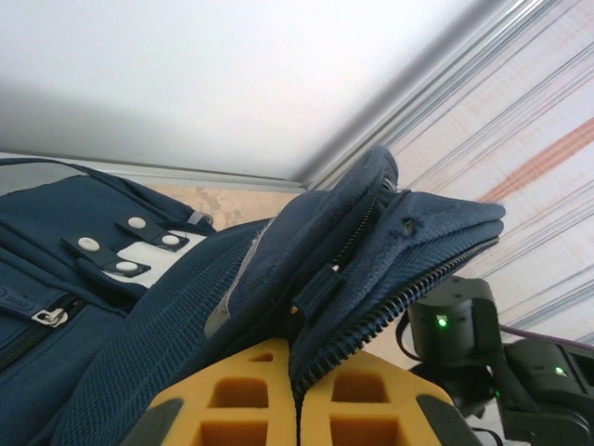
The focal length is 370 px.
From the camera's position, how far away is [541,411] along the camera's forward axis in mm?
251

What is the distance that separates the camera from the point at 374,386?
71 mm

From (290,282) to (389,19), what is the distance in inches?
23.45

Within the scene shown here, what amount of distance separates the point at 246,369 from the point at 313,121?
2.253ft

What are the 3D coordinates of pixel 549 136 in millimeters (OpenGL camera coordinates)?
(447, 151, -629)

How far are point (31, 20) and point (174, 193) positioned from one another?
254 mm

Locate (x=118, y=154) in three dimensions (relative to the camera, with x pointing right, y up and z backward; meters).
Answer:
(-0.245, 0.095, -0.504)

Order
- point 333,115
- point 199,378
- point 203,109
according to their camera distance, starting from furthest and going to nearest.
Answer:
1. point 333,115
2. point 203,109
3. point 199,378

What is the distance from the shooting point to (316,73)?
1.914ft

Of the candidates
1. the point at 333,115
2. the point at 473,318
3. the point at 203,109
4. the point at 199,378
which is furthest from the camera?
the point at 333,115

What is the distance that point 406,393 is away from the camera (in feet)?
0.207

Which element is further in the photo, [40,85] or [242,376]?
[40,85]

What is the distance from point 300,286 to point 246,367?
0.068ft

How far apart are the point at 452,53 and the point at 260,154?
1.387ft

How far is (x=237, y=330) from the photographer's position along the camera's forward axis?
0.289 ft

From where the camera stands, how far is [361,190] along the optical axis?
0.271ft

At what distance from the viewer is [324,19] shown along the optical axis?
1.594 ft

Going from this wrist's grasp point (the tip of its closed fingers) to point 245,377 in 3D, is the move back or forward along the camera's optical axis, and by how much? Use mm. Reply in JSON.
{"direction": "back", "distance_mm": 22}

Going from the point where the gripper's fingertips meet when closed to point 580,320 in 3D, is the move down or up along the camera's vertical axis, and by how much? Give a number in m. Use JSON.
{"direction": "down", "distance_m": 0.133}

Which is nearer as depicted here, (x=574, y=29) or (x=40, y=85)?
(x=40, y=85)

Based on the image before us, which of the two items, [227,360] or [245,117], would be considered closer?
[227,360]

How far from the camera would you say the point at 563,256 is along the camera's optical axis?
628 mm

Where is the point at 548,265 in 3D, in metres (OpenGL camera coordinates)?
(0.454, -0.075, -0.641)

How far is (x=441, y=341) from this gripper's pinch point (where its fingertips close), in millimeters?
212

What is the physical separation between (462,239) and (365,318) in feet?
0.096

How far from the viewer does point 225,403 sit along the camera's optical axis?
0.235 ft

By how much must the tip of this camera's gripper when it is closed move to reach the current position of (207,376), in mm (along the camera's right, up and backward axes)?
(-19, 4, 22)
